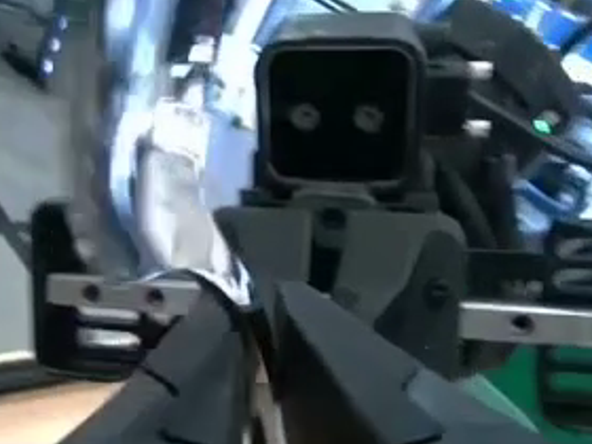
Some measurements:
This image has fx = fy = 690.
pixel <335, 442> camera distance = 0.074 meters
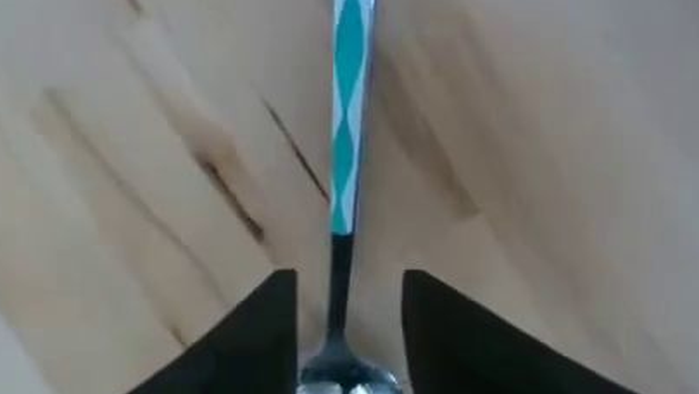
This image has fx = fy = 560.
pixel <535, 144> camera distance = 0.136 meters
